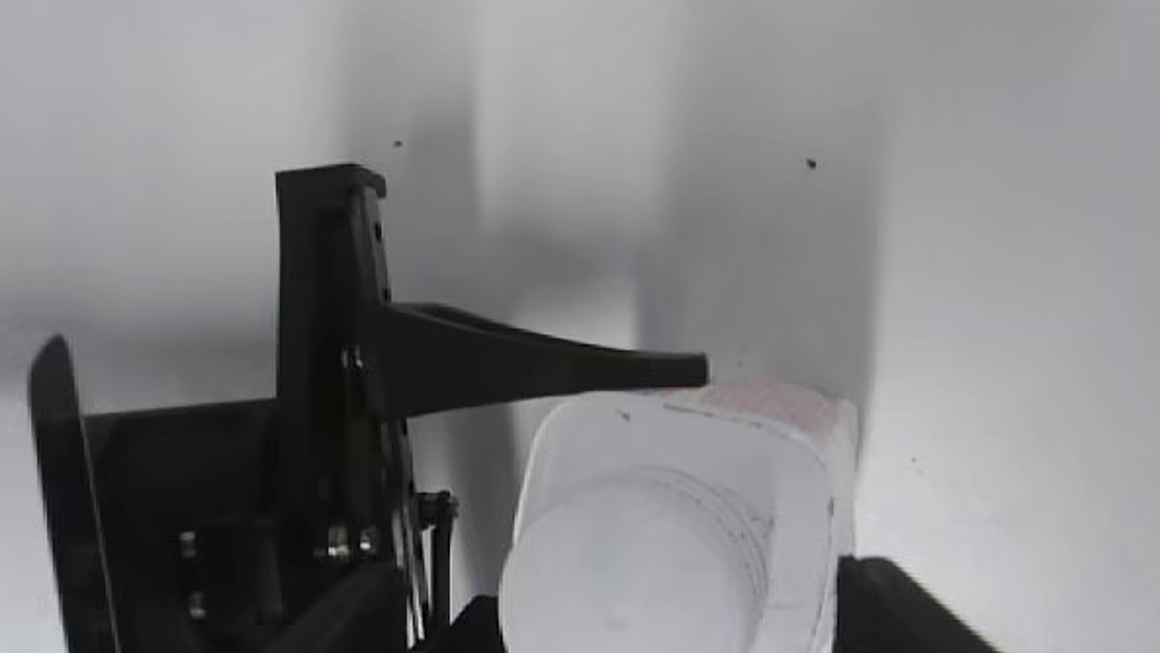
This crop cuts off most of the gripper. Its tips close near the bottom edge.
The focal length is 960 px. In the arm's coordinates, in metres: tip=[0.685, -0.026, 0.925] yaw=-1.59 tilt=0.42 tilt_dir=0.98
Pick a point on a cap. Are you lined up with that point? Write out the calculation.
Cap: at (630, 612)
Where the gripper would land: (667, 581)
Gap right in the picture ≈ -0.005 m
Gap up in the picture ≈ -0.005 m
Picture right, in the arm's axes = (cos(yaw), sin(yaw)) = (cos(-1.59), sin(-1.59)) = (-0.019, -1.000)
Picture up, in the arm's axes = (-sin(yaw), cos(yaw)) = (1.000, -0.019)
Move = gap right · picture right + gap up · picture up = -0.005 · (-0.019, -1.000) + (-0.005) · (1.000, -0.019) = (-0.005, 0.005) m
New position = tip + move = (0.685, -0.026) + (-0.005, 0.005) = (0.680, -0.021) m
Length of the move = √((-0.005)² + 0.005²) = 0.007 m
Lined up (within 0.02 m)? 0.007 < 0.02, so yes
